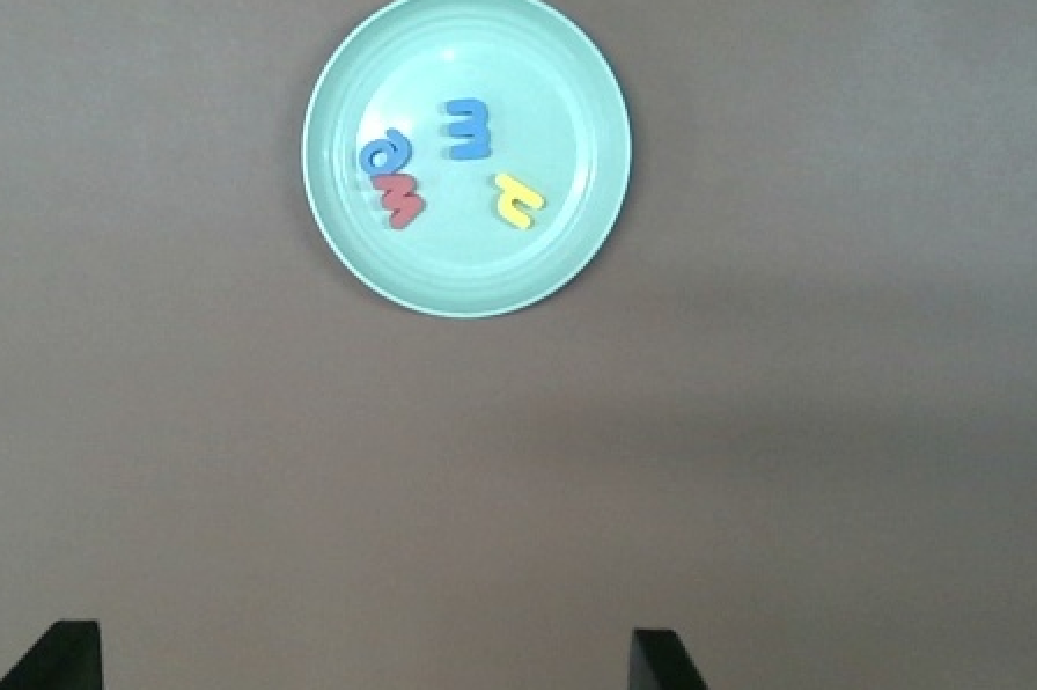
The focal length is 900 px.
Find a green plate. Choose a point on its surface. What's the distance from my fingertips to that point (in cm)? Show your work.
Where the fingertips would meet: at (367, 673), depth: about 16.4 cm
Green plate: at (556, 93), depth: about 55.7 cm
Ahead = object depth - fingertip depth = 55.7 - 16.4 = 39.3 cm
Right of the fingertips: about 9.3 cm
Down from the fingertips: about -21.2 cm
Total distance = sqrt(ahead^2 + right^2 + down^2) = sqrt(39.3^2 + 9.3^2 + (-21.2)^2) = 45.6 cm
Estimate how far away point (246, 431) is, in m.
0.607
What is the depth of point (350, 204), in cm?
57.0
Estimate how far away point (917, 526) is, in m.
0.601
